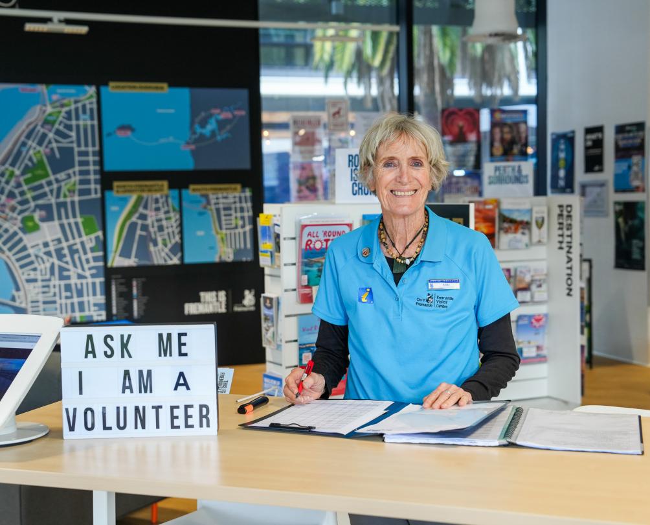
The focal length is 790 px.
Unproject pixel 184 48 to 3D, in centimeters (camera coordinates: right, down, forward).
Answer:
(-129, -195, 725)

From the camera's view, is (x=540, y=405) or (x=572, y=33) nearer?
(x=540, y=405)

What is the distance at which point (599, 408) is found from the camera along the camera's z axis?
7.65 feet

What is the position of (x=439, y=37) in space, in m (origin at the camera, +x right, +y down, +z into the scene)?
(1.16, -2.27, 8.05)

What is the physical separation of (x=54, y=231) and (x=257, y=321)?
202 cm

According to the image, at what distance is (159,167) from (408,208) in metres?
5.20

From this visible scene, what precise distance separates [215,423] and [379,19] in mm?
6670

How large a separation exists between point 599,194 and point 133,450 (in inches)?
261

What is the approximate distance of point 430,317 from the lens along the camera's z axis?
89.4 inches

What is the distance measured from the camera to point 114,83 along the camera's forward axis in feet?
23.1

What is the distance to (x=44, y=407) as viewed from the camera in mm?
2357

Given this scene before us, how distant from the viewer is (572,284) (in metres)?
5.67

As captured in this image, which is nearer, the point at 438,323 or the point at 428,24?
the point at 438,323

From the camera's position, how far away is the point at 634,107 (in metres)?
7.20

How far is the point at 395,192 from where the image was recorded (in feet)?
7.68

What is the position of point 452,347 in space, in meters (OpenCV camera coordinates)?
(0.37, 0.24, 2.29)

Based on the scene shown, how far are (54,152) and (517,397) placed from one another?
14.5 feet

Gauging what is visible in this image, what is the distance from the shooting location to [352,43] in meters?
7.93

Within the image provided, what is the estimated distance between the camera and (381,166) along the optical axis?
2.35m

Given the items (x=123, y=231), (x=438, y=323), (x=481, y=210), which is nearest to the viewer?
(x=438, y=323)

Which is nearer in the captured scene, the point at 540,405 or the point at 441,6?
the point at 540,405

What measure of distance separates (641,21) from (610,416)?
603cm

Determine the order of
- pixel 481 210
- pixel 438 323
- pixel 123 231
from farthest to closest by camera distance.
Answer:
pixel 123 231 → pixel 481 210 → pixel 438 323
